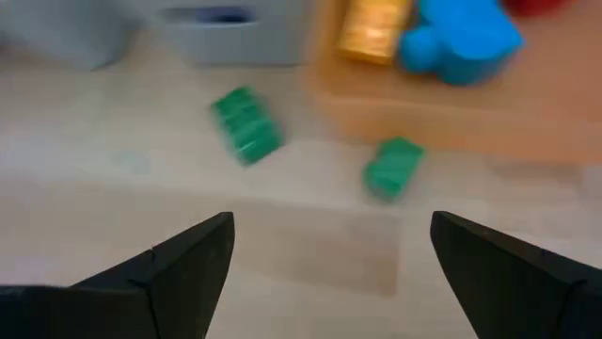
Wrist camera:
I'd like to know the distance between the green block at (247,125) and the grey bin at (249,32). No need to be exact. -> 0.06 metres.
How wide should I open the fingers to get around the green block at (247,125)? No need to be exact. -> 0.03 metres.
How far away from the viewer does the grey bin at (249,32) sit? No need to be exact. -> 0.19 metres.
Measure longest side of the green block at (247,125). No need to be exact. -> 0.05 metres.
